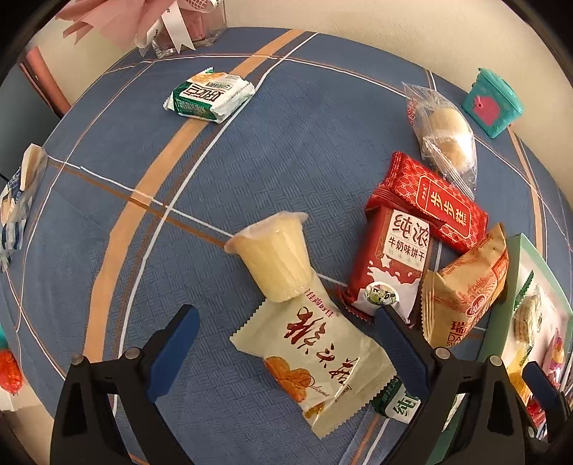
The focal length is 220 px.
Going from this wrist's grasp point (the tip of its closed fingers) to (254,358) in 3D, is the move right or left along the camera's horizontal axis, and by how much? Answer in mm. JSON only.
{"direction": "left", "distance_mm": 18}

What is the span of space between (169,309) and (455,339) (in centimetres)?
18.5

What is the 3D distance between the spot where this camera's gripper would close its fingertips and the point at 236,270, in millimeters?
36

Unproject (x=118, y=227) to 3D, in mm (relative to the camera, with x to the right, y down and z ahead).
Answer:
(-134, -15, 140)

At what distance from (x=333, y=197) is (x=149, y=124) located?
198mm

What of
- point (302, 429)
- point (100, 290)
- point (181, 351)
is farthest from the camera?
point (100, 290)

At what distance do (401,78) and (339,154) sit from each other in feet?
0.61

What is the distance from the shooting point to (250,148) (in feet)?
0.52

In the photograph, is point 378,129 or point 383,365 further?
point 378,129

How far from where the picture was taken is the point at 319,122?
0.542ft

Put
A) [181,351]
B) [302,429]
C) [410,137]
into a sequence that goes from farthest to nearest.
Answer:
1. [410,137]
2. [302,429]
3. [181,351]

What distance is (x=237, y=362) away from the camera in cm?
11.8

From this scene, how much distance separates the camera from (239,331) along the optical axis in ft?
0.40

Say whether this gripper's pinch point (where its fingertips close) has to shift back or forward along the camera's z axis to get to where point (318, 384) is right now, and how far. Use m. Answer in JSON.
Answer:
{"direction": "back", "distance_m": 0.031}

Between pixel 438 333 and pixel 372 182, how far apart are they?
4.54 inches

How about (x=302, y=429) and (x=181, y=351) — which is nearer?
(x=181, y=351)

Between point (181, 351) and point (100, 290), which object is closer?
point (181, 351)

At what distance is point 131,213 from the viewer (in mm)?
143

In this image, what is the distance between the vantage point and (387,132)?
165 millimetres

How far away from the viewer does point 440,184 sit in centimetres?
14.2

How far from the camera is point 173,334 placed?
0.08m

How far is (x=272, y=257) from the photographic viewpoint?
100 millimetres

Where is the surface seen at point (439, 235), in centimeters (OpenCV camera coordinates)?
(11.4, -0.8, 13.5)

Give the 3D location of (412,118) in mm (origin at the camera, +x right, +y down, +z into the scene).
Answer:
(114, -115, 150)

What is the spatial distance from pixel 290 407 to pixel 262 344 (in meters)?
0.05

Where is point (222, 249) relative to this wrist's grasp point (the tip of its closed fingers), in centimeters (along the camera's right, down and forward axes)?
(-4.0, -3.2, 0.6)

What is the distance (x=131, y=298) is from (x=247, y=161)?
0.436ft
